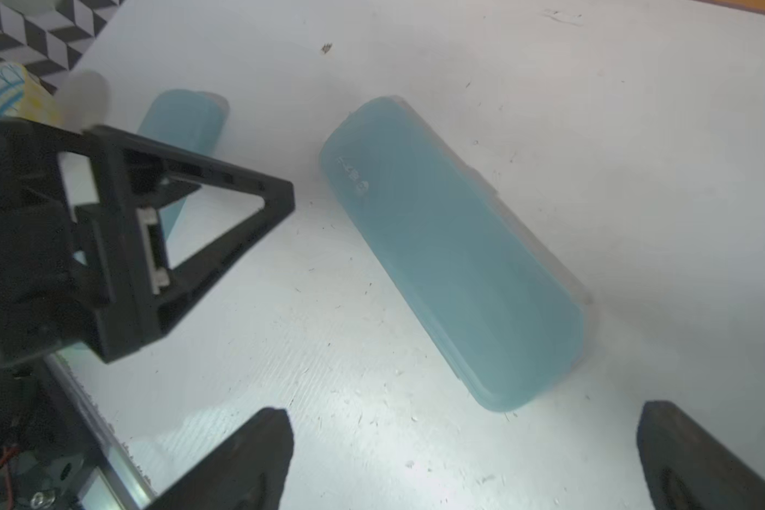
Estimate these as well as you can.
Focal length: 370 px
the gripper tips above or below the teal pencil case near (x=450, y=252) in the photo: below
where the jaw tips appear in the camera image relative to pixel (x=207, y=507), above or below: above
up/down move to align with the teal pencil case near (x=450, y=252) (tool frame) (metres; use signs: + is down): 0.042
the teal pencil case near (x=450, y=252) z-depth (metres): 0.234
